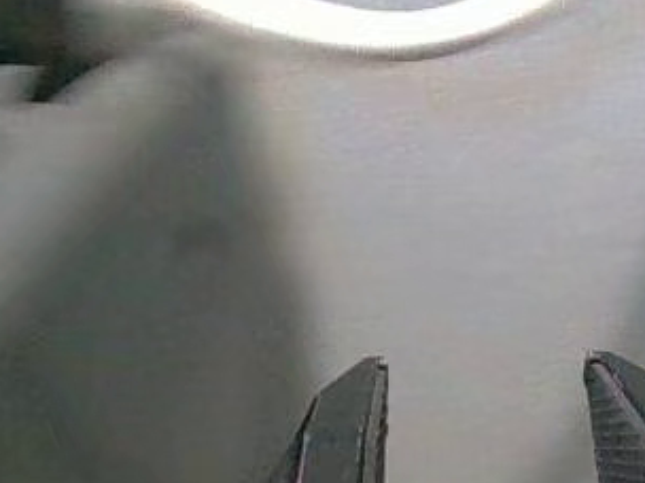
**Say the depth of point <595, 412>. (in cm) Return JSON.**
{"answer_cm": 10.3}

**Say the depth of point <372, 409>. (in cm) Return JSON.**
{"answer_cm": 9.4}

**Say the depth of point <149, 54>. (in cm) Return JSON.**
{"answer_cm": 34.1}

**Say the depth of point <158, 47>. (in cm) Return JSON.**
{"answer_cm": 34.4}

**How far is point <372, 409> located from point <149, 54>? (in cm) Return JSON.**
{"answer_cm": 27.2}

